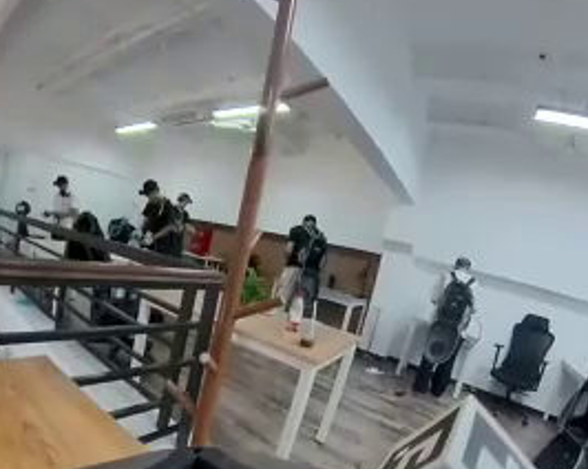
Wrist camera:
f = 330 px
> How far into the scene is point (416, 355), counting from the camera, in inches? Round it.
In this image, the depth of point (416, 355) is roughly 164 inches.
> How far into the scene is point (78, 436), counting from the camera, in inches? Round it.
In this image, the depth of point (78, 436) is roughly 17 inches.
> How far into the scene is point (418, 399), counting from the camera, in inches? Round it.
In this image, the depth of point (418, 399) is roughly 132 inches.
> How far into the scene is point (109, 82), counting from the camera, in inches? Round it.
In this image, the depth of point (109, 82) is roughly 175 inches.
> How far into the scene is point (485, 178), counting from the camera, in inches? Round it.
In this image, the depth of point (485, 178) is roughly 167 inches.
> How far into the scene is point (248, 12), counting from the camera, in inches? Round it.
In this image, the depth of point (248, 12) is roughly 52 inches.
